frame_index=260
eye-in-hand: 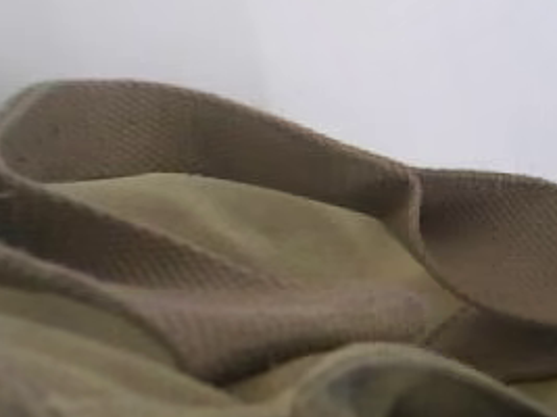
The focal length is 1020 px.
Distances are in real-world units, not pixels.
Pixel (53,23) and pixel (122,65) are 25mm apart.
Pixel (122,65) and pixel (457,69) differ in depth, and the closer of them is pixel (122,65).
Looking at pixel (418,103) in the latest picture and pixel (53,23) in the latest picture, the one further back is pixel (418,103) in the latest picture.
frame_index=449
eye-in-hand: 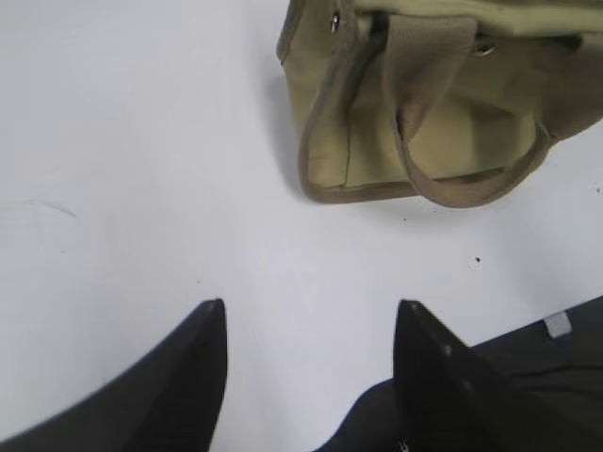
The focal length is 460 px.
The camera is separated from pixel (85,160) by 393mm.
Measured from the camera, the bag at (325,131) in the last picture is 337mm away.
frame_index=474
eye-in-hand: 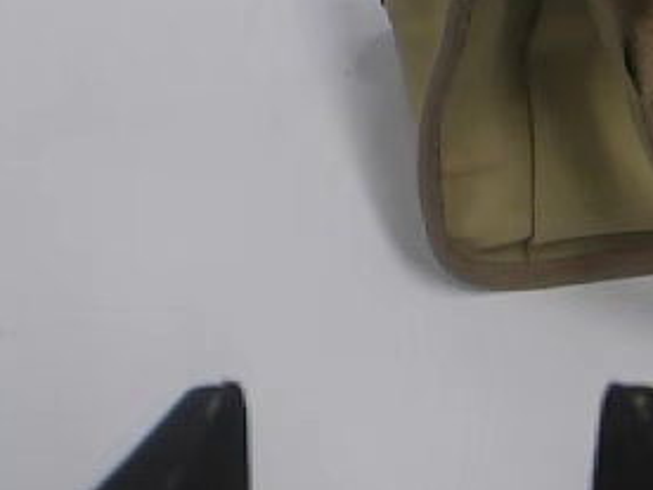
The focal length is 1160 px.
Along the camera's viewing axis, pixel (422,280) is 425mm out.
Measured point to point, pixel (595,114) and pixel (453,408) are 109mm apart.
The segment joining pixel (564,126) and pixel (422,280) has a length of 80mm.
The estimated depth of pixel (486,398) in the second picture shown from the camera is 75mm.
